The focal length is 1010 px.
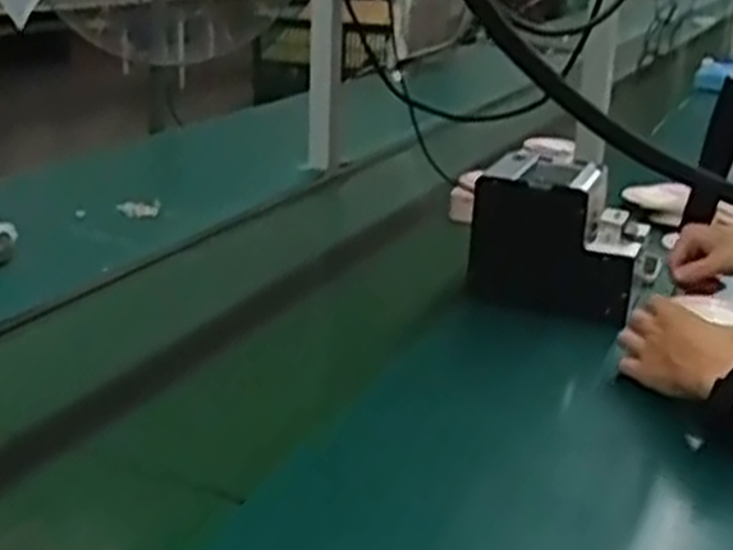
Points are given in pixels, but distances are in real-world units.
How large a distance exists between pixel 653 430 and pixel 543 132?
34.69 inches

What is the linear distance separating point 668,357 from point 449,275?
0.301m

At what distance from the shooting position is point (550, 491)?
836 millimetres

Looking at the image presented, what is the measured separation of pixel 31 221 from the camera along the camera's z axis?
51.06 inches

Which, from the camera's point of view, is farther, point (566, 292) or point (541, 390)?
point (566, 292)

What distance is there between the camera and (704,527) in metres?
0.771

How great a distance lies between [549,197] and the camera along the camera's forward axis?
41.91 inches

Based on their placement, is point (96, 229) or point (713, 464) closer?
point (713, 464)

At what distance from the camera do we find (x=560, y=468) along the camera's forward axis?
2.829ft

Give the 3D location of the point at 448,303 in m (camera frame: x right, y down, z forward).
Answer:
(0.089, 0.031, 1.096)

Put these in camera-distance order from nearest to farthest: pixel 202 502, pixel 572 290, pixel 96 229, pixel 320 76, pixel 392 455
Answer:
pixel 202 502 → pixel 392 455 → pixel 572 290 → pixel 96 229 → pixel 320 76

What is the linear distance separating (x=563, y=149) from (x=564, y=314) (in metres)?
0.676

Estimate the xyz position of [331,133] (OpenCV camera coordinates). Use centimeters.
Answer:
(-5.6, -22.8, 163.1)

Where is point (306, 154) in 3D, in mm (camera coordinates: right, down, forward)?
(-99, -199, 1664)

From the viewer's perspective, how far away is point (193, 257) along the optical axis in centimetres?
134.3

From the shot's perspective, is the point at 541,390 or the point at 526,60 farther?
the point at 541,390

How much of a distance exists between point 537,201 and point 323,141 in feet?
2.089

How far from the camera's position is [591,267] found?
1073 mm

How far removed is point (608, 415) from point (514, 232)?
0.236m

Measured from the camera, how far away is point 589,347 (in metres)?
1.030

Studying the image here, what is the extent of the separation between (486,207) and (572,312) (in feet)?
0.473

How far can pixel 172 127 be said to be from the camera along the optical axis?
97.69 inches

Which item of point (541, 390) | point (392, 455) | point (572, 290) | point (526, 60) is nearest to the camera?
point (526, 60)
